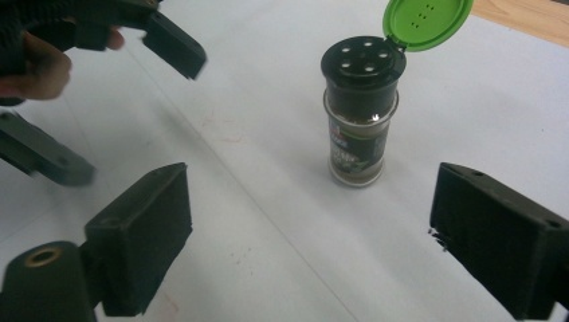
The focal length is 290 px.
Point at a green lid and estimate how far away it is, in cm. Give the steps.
Location: (422, 22)
Endpoints: (383, 25), (460, 25)
Apparent size = 460 - 383 = 77 px
Real size: about 3.6 cm
Depth = focal length * real size / apparent size = 290 * 3.6 / 77 = 13.6 cm
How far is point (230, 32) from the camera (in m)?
0.359
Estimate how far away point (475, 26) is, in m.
0.291
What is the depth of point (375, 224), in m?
0.204
